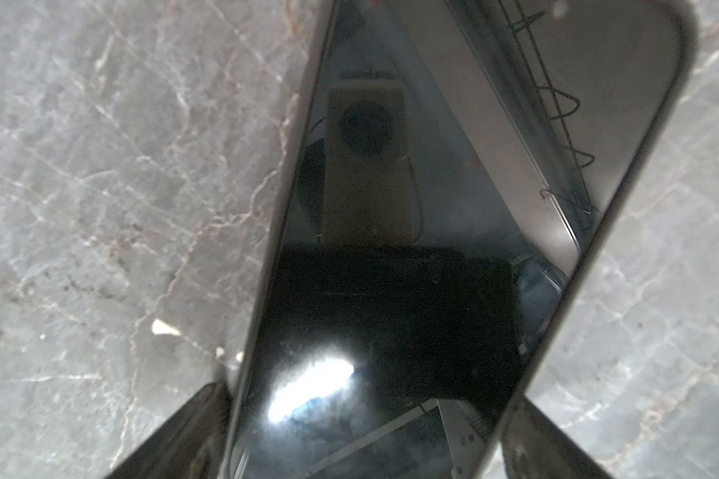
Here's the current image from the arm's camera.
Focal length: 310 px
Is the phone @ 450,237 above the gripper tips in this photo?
Yes
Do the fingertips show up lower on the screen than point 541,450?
No
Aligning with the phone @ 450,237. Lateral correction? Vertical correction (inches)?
Right 0.9 inches and up 1.9 inches
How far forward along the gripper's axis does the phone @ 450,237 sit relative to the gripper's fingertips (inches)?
About 0.4 inches
